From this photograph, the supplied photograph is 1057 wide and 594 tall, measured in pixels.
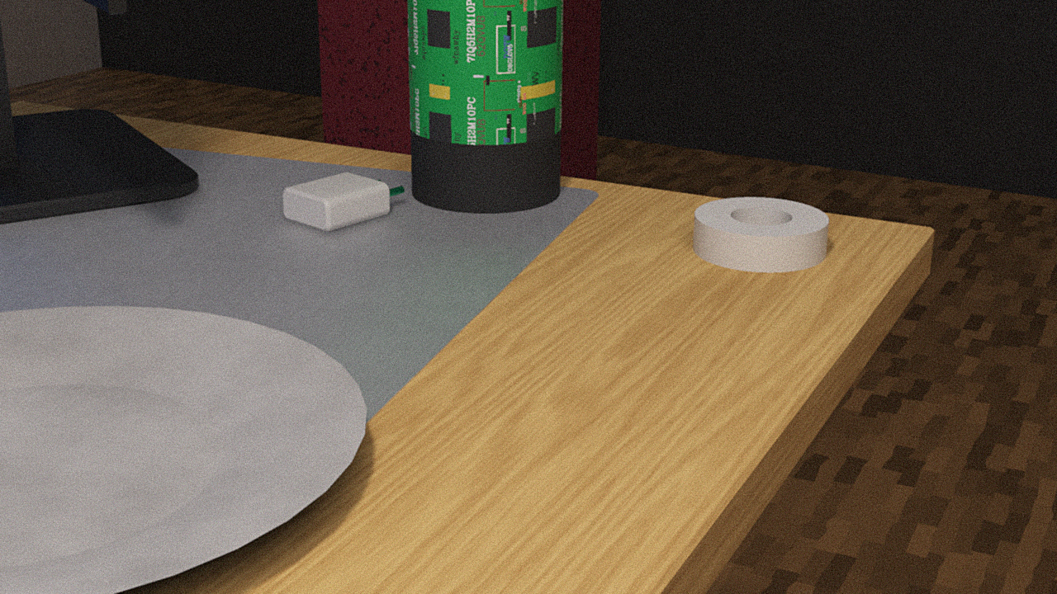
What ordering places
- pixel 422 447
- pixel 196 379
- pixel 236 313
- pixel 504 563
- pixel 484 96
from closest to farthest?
pixel 504 563 < pixel 422 447 < pixel 196 379 < pixel 236 313 < pixel 484 96

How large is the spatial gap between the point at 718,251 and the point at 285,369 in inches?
10.17

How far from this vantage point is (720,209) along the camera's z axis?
0.758 meters

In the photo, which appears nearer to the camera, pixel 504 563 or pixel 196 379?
pixel 504 563

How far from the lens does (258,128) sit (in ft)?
12.437

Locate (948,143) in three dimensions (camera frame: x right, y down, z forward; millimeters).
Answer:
(969, -355, 3302)

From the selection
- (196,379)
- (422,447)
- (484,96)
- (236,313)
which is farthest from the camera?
(484,96)

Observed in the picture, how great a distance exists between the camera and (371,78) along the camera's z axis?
2306mm

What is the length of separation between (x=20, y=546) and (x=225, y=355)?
5.62 inches

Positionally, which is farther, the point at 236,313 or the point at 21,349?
the point at 236,313

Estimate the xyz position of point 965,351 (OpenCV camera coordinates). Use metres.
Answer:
(0.726, 0.091, 2.376)

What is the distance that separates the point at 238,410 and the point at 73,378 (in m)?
0.080

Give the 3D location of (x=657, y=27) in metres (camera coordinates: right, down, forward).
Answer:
(0.322, -0.672, 3.568)

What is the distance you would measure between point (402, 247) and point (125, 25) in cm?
395.1

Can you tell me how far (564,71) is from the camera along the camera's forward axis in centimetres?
276.7

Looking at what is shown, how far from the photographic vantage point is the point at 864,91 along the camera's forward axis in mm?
3362

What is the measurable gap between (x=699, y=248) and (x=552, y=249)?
7.7cm

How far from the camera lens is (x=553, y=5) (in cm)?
79.0

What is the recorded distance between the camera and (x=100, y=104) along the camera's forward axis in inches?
159.12

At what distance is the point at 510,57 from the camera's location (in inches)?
30.71

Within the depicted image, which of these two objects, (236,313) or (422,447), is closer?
(422,447)

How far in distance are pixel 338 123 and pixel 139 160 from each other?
59.20 inches

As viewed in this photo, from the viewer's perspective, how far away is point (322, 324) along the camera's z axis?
64.7 cm
